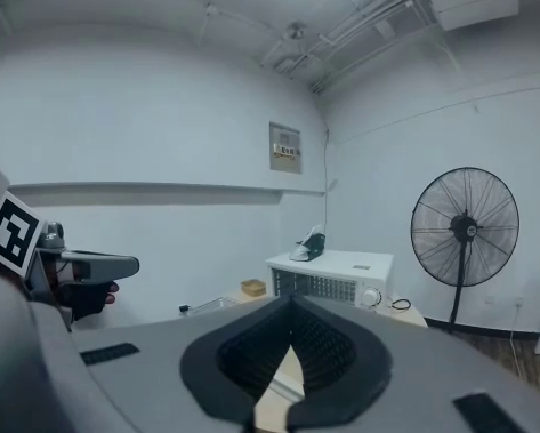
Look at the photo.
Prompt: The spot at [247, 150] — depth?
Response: 5.4 ft.

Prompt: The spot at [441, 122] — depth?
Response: 3.3 ft.

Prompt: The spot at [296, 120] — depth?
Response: 6.5 ft.

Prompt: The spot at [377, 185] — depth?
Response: 5.3 ft.

